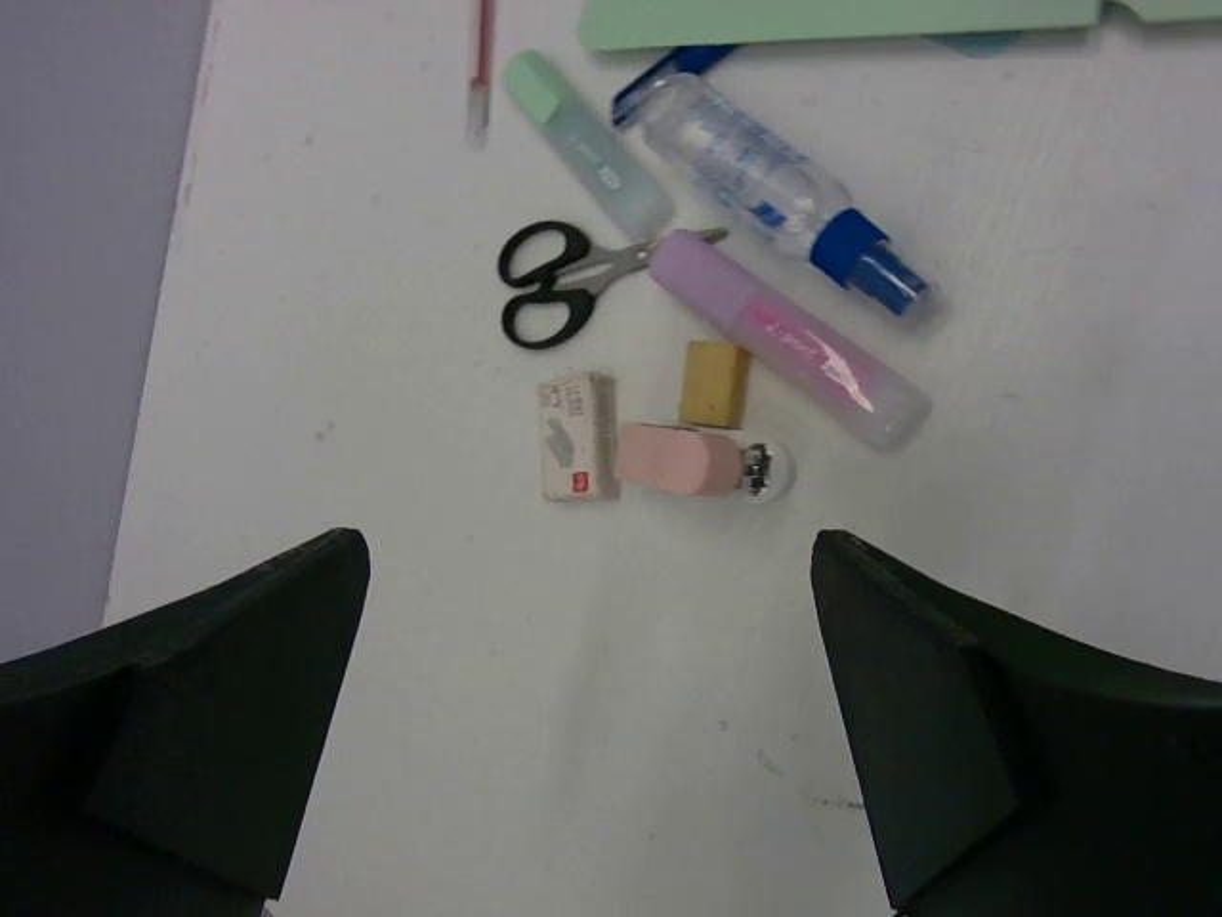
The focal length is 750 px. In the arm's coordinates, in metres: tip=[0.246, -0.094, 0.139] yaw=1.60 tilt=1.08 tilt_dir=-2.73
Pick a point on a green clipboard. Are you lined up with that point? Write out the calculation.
Green clipboard: pixel (749, 29)
Going straight down, the gripper lands at: (832, 536)
Gap right in the image ≈ -0.023 m
Gap up in the image ≈ 0.196 m
Image right, in the arm's axes = (cos(yaw), sin(yaw)) = (cos(1.60), sin(1.60)) = (-0.029, 1.000)
Image up, in the arm's axes = (-sin(yaw), cos(yaw)) = (-1.000, -0.029)
Move = gap right × image right + gap up × image up = -0.023 × (-0.029, 1.000) + 0.196 × (-1.000, -0.029) = (-0.195, -0.029) m
Target = tip + move = (0.246, -0.094) + (-0.195, -0.029) = (0.051, -0.123) m
Distance to move = √((-0.195)² + (-0.029)²) = 0.197 m
Lined up (within 0.02 m)? 0.197 ≥ 0.02, so no
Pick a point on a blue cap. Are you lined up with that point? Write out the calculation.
Blue cap: pixel (850, 249)
Going straight down, the gripper lands at: (832, 536)
Gap right in the image ≈ 0.018 m
Gap up in the image ≈ 0.094 m
Image right, in the arm's axes = (cos(yaw), sin(yaw)) = (cos(1.60), sin(1.60)) = (-0.029, 1.000)
Image up, in the arm's axes = (-sin(yaw), cos(yaw)) = (-1.000, -0.029)
Move = gap right × image right + gap up × image up = 0.018 × (-0.029, 1.000) + 0.094 × (-1.000, -0.029) = (-0.095, 0.015) m
Target = tip + move = (0.246, -0.094) + (-0.095, 0.015) = (0.151, -0.079) m
Distance to move = √((-0.095)² + 0.015²) = 0.096 m
Lined up (within 0.02 m)? 0.096 ≥ 0.02, so no
